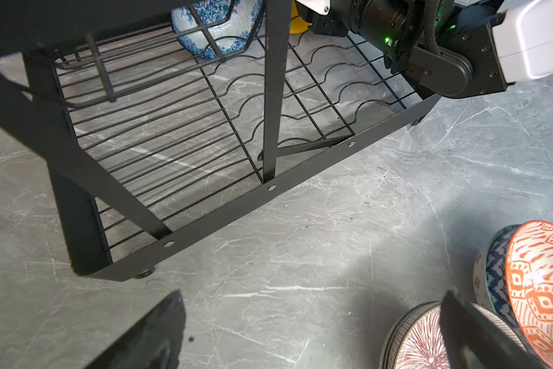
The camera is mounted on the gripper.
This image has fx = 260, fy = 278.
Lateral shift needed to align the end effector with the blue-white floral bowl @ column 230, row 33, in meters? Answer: 0.114 left
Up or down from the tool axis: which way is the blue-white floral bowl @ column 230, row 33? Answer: up
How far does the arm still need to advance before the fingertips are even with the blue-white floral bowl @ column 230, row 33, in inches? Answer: 13.9
